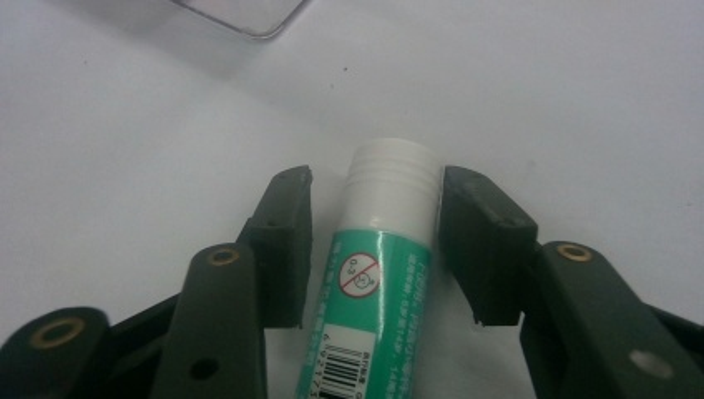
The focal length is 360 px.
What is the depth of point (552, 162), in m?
0.12
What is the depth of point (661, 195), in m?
0.12
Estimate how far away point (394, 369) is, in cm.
7.3
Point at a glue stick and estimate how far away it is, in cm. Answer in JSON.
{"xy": [357, 366], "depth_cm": 7.1}
